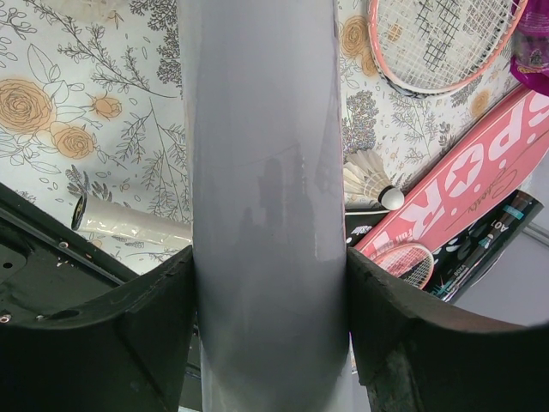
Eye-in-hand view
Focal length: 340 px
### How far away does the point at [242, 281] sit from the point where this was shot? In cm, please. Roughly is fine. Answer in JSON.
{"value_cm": 11}

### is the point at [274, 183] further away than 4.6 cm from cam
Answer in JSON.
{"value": true}

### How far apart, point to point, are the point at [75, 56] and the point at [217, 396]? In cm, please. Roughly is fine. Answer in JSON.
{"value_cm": 25}

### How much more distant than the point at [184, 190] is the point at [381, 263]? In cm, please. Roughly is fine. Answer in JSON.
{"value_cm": 23}

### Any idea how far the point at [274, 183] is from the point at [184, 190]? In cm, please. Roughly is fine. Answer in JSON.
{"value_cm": 25}

